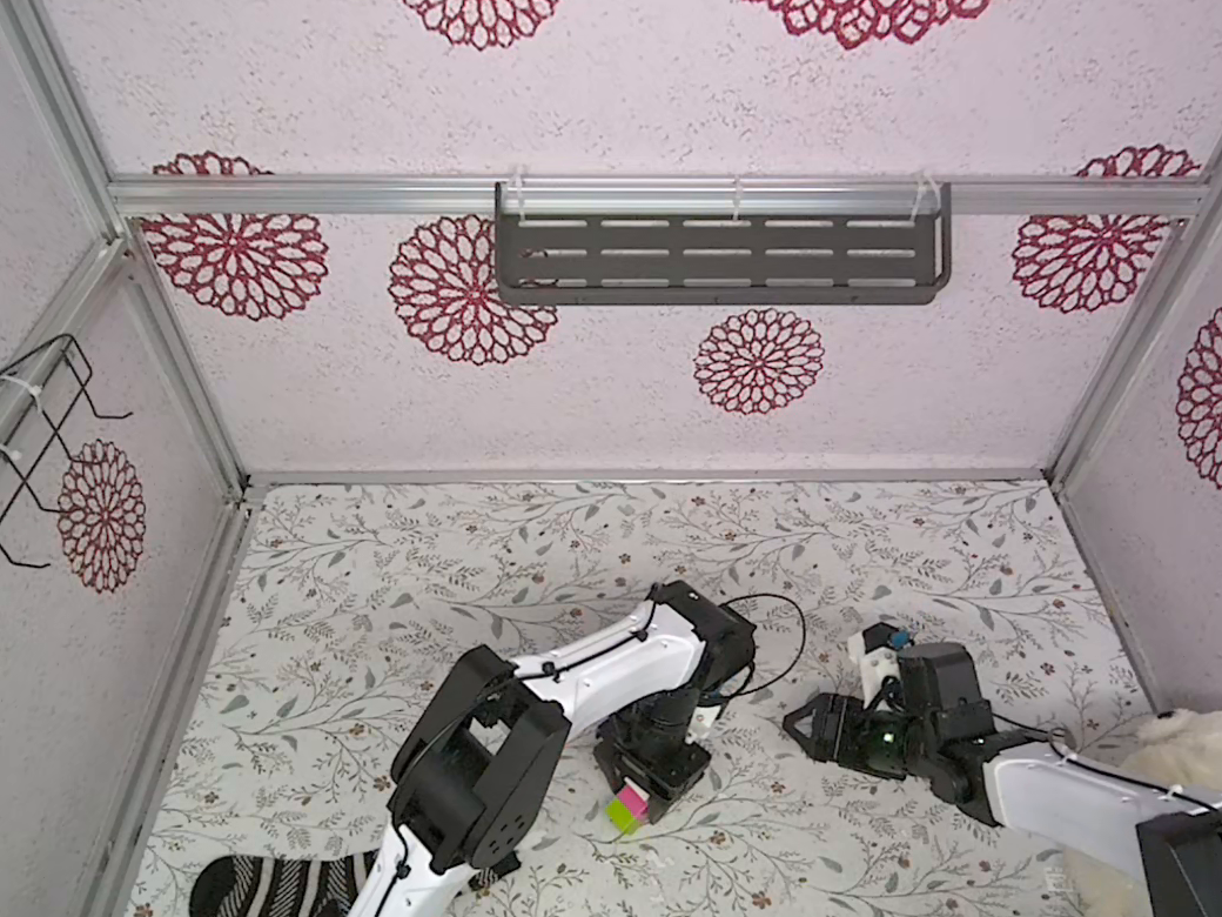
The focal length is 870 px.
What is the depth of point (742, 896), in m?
0.873
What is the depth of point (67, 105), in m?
0.859
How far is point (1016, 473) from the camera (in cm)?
127.1
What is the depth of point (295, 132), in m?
0.910
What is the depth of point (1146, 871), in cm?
49.3
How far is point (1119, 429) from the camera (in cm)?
116.6
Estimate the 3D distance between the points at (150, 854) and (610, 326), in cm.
78.9
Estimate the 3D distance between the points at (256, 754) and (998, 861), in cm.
79.6
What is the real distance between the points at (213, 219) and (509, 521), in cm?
50.0
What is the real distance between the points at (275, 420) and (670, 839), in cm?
77.2
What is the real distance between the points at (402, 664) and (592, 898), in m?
0.358
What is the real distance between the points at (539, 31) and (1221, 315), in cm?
79.6
